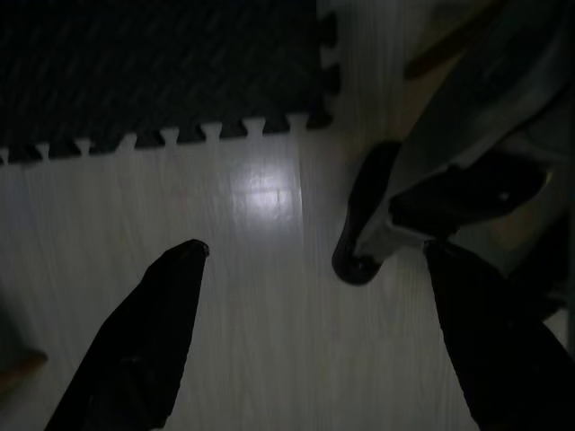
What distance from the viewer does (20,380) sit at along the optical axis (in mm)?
596

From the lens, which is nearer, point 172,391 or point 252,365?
point 172,391

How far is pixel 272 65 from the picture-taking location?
18.14 inches

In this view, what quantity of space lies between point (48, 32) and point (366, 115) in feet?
1.383

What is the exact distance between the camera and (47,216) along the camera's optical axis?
0.544 meters

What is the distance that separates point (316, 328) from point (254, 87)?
37.8cm

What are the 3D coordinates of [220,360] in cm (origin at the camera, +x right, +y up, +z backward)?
(-12.4, -24.0, -60.9)

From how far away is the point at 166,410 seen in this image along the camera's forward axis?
0.079m

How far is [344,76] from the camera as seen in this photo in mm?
485

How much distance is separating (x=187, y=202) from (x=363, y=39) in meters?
0.328

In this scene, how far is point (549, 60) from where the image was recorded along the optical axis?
0.409ft

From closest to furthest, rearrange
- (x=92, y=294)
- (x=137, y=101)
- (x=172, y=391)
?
(x=172, y=391) → (x=137, y=101) → (x=92, y=294)

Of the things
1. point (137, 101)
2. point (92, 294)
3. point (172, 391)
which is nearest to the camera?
point (172, 391)

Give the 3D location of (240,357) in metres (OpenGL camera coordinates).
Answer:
(-0.090, -0.235, -0.608)

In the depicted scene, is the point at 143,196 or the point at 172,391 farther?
the point at 143,196

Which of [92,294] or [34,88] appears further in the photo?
[92,294]

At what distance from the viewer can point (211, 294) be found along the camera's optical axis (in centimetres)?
58.1

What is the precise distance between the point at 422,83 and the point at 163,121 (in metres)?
0.346

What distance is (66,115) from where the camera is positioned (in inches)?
19.28

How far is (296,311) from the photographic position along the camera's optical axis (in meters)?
0.587

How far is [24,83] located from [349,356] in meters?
0.616

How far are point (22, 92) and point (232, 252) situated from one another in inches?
13.99

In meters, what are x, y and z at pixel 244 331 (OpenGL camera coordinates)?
(-0.081, -0.188, -0.597)
